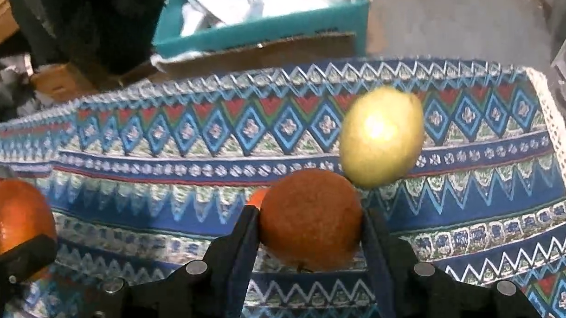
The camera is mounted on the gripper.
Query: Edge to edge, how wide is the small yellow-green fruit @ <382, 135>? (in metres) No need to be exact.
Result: 0.06 metres.
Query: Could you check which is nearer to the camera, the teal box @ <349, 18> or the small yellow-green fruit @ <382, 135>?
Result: The small yellow-green fruit.
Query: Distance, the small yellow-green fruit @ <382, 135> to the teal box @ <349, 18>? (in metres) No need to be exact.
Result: 0.28 metres.
